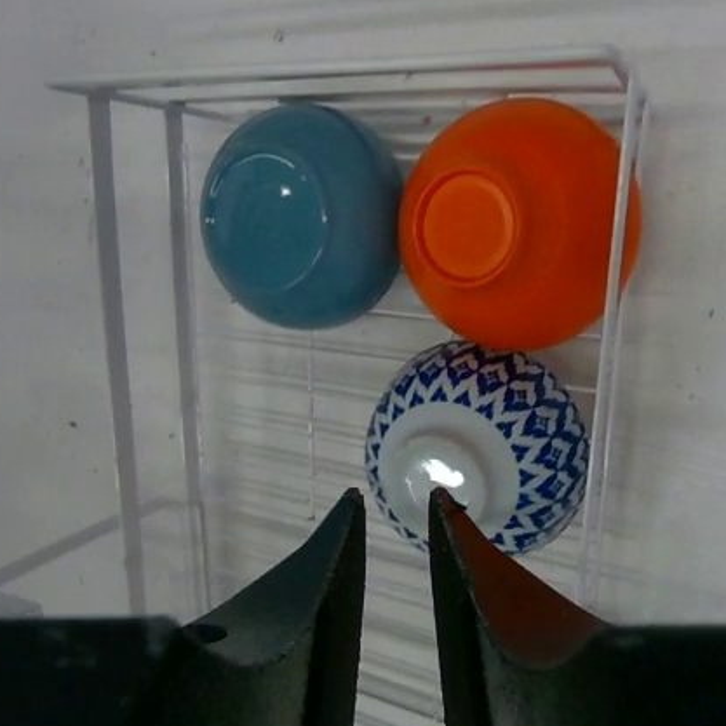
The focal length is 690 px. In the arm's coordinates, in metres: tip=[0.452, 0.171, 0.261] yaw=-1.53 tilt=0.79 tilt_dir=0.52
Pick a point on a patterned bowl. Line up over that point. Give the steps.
Patterned bowl: pixel (474, 420)
Spot straight below the gripper: (597, 355)
Error right in the picture: about -0.037 m
Error up in the picture: about -0.021 m
Picture right, in the arm's axes = (cos(yaw), sin(yaw)) = (cos(-1.53), sin(-1.53)) = (0.041, -0.999)
Picture up, in the arm's axes = (-sin(yaw), cos(yaw)) = (0.999, 0.041)
Move = error right * picture right + error up * picture up = -0.037 * (0.041, -0.999) + (-0.021) * (0.999, 0.041) = (-0.022, 0.036) m
New position = tip + move = (0.452, 0.171) + (-0.022, 0.036) = (0.430, 0.207) m
Distance to move = sqrt((-0.022)^2 + 0.036^2) = 0.042 m
Lined up to begin with (within 0.02 m)? 0.042 >= 0.02, so no
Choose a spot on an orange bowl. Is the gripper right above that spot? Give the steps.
Orange bowl: pixel (509, 197)
Spot straight below the gripper: (597, 355)
Error right in the picture: about -0.017 m
Error up in the picture: about 0.073 m
Picture right, in the arm's axes = (cos(yaw), sin(yaw)) = (cos(-1.53), sin(-1.53)) = (0.041, -0.999)
Picture up, in the arm's axes = (-sin(yaw), cos(yaw)) = (0.999, 0.041)
Move = error right * picture right + error up * picture up = -0.017 * (0.041, -0.999) + 0.073 * (0.999, 0.041) = (0.072, 0.020) m
New position = tip + move = (0.452, 0.171) + (0.072, 0.020) = (0.524, 0.191) m
Distance to move = sqrt(0.072^2 + 0.020^2) = 0.075 m
Lined up (within 0.02 m)? 0.075 >= 0.02, so no
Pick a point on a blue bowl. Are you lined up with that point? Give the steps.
Blue bowl: pixel (300, 190)
Spot straight below the gripper: (597, 355)
Error right in the picture: about -0.122 m
Error up in the picture: about 0.082 m
Picture right, in the arm's axes = (cos(yaw), sin(yaw)) = (cos(-1.53), sin(-1.53)) = (0.041, -0.999)
Picture up, in the arm's axes = (-sin(yaw), cos(yaw)) = (0.999, 0.041)
Move = error right * picture right + error up * picture up = -0.122 * (0.041, -0.999) + 0.082 * (0.999, 0.041) = (0.077, 0.125) m
New position = tip + move = (0.452, 0.171) + (0.077, 0.125) = (0.529, 0.296) m
Distance to move = sqrt(0.077^2 + 0.125^2) = 0.147 m
Lined up (within 0.02 m)? 0.147 >= 0.02, so no
